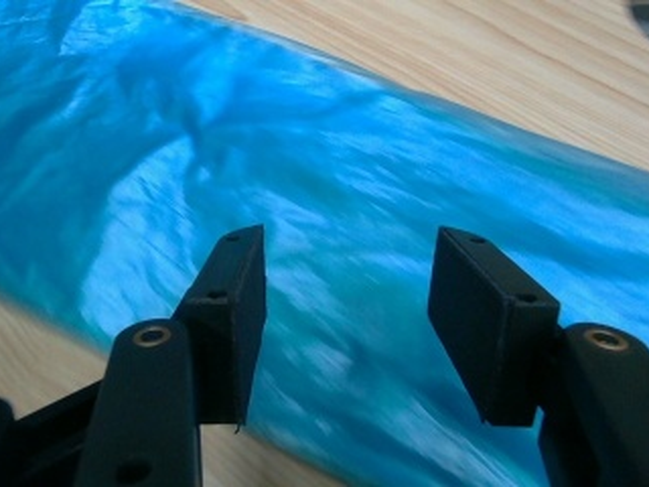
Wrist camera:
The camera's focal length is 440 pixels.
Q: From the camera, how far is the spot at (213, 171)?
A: about 14.4 centimeters
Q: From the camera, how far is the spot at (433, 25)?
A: about 17.2 centimeters
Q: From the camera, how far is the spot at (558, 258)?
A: about 13.6 centimeters
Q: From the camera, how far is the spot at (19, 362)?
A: about 12.0 centimeters
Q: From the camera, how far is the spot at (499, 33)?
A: about 17.1 centimeters
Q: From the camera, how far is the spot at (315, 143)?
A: about 14.9 centimeters
